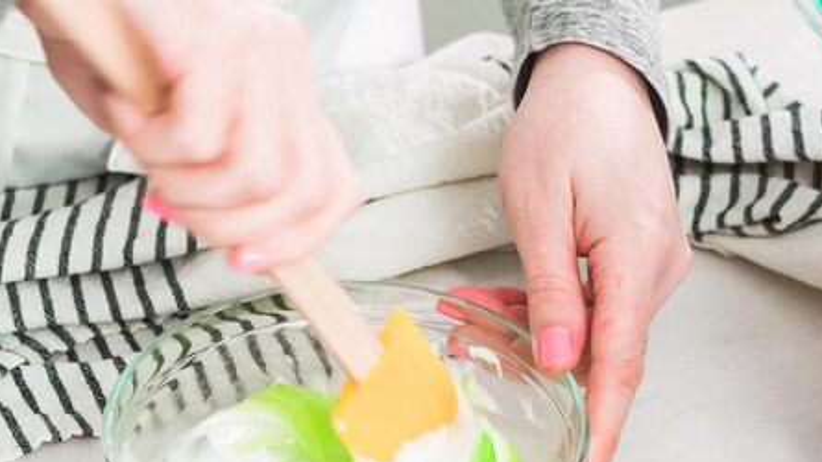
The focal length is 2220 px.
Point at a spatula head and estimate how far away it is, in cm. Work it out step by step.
Pixel: (396, 396)
Endpoints: (361, 457), (427, 342)
Span in pixels = sqrt((427 - 361)**2 + (457 - 342)**2) = 133 px
Actual span ~ 4.9 cm
Distance = focal length * actual span / span in pixels = 2220 * 4.9 / 133 = 81.8 cm
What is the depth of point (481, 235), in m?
1.021
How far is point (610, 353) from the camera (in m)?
0.897
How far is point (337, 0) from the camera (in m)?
1.137
